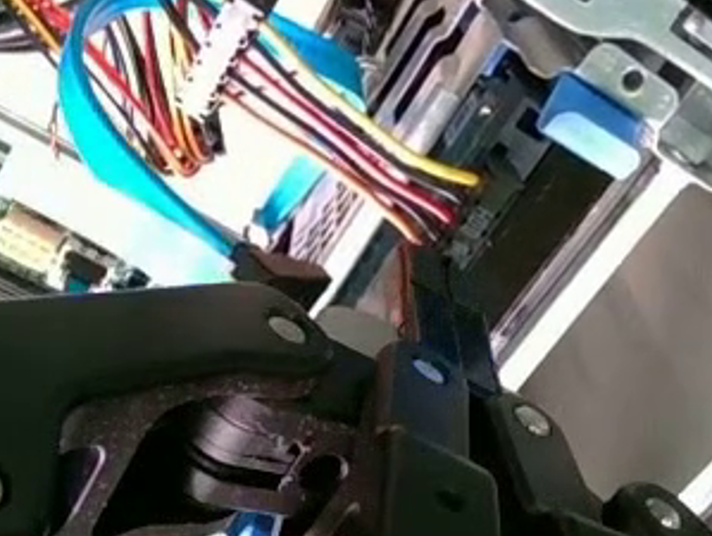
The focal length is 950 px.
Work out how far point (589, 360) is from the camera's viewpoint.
11.4 inches

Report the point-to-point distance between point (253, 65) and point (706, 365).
5.5 inches

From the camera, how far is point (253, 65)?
6.0 inches

